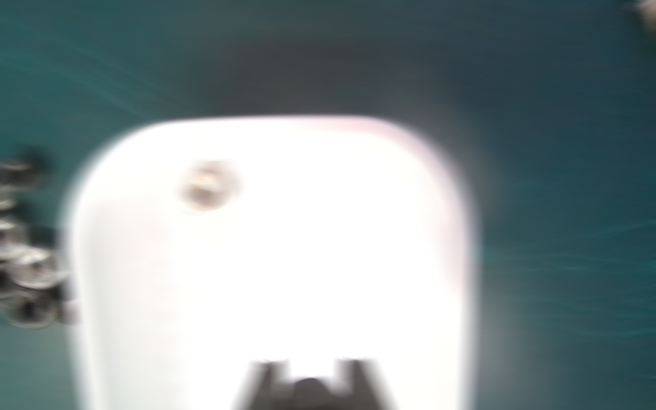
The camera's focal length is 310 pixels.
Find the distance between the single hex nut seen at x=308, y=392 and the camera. approx. 0.084 metres
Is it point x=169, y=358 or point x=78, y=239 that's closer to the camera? point x=78, y=239
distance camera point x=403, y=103 approx. 0.191 metres
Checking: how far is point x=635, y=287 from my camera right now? approx. 0.222 metres
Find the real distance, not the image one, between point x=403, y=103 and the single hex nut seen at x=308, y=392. approx. 0.157 metres
